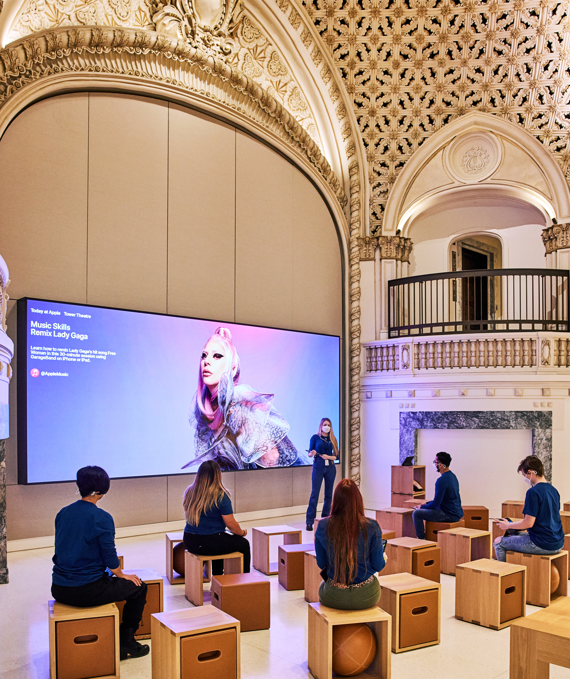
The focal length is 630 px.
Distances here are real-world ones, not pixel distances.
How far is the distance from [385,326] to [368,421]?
5.34 ft

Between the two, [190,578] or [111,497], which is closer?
[190,578]

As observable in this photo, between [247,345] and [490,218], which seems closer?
[247,345]

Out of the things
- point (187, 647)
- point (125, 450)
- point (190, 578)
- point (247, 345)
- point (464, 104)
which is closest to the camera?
point (187, 647)

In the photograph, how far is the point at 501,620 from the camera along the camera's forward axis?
4496 mm

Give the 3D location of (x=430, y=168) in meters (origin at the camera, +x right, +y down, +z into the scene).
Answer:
(2.52, -2.96, 10.84)

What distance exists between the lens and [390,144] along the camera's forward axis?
1080cm

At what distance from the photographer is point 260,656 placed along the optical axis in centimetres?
396

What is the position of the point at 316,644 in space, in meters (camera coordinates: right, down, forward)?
(0.18, 1.77, 3.62)

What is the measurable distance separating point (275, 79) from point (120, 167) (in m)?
3.46

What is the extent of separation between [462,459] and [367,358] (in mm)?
2283

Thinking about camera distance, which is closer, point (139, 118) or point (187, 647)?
point (187, 647)

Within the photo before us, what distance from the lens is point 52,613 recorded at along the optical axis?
3.54 metres

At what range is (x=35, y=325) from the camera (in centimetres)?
670

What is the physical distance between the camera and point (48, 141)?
288 inches

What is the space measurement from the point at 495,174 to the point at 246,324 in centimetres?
515

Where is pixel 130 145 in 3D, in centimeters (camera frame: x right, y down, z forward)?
(-199, -249, 804)

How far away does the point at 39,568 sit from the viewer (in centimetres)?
609

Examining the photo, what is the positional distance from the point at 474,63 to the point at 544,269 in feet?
12.1

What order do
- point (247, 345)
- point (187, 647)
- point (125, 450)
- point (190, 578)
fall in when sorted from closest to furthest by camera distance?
point (187, 647) → point (190, 578) → point (125, 450) → point (247, 345)

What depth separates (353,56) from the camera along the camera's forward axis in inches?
406

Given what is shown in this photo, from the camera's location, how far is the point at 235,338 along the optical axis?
864cm

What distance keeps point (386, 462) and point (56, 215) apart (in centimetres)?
615
